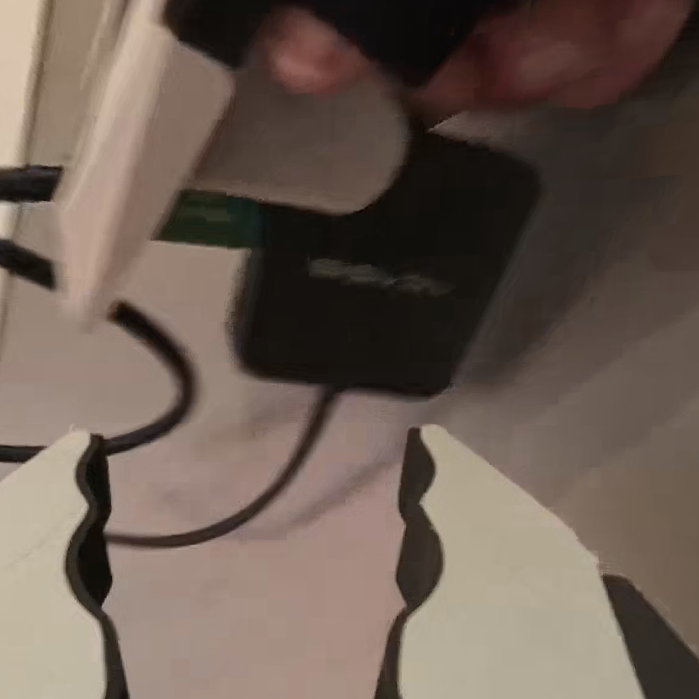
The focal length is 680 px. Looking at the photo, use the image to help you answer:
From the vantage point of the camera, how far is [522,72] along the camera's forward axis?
15.8cm

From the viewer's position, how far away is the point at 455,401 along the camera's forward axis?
20.6 centimetres

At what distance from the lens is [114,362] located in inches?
11.14

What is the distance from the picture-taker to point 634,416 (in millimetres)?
182

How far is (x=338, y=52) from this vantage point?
12.1 centimetres

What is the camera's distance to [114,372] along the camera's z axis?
28.2 cm

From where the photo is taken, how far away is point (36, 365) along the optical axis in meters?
0.310

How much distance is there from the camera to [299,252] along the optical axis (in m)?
0.160

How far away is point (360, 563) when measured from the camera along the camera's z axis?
209 mm
